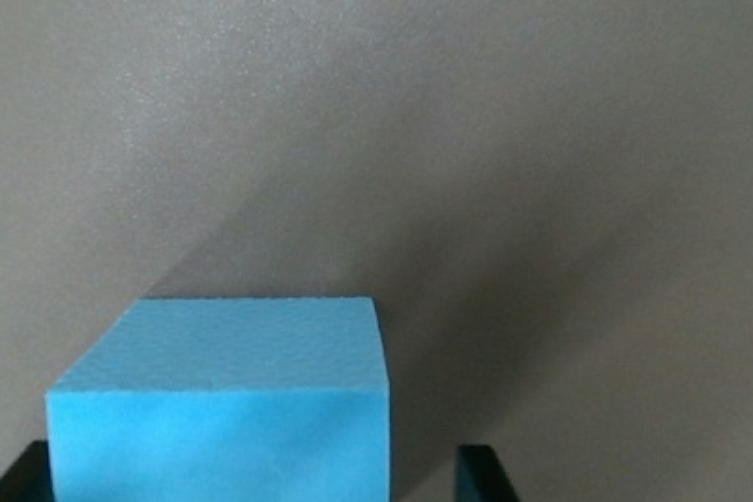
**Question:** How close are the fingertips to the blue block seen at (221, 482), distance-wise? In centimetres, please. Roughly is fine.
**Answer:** 4 centimetres

